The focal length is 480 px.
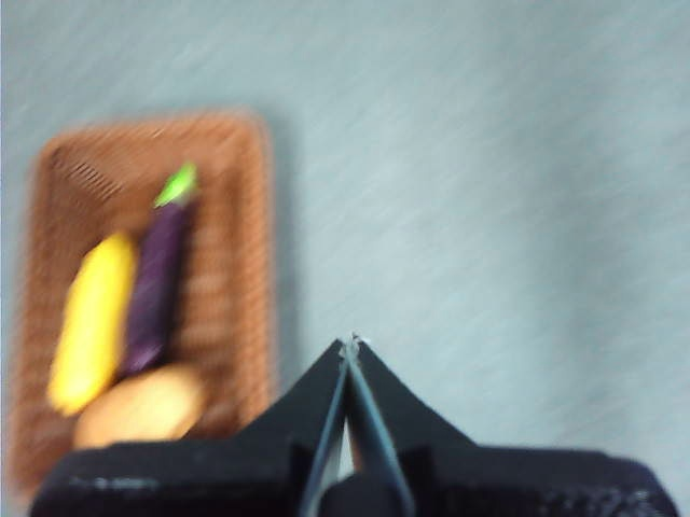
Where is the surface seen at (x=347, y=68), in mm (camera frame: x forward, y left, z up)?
(506, 6, 196)

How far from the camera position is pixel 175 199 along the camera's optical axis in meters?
0.415

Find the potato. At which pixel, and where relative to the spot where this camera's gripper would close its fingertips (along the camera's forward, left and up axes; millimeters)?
[141, 407], offset (217, 152, -82)

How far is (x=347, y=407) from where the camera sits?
0.114 metres

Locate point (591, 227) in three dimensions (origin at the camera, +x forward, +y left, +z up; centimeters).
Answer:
(46.0, -22.4, 2.8)

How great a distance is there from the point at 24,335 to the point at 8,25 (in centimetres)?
37.0

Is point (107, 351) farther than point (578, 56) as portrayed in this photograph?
No

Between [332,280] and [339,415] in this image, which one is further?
[332,280]

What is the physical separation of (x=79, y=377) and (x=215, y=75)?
31.7 centimetres

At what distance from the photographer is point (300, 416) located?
87 mm

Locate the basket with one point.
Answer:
(232, 270)

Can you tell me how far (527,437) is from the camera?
414 millimetres

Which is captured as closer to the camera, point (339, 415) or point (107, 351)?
point (339, 415)

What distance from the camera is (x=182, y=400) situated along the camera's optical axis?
0.359 metres

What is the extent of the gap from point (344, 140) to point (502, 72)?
0.591 feet

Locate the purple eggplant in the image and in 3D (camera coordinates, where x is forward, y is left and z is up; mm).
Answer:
(155, 284), at (394, 160, -23)

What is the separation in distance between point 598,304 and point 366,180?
24.3cm

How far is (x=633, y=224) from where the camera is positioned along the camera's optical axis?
1.510 feet

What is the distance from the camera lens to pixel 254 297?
38.1cm

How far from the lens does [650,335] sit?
17.12 inches
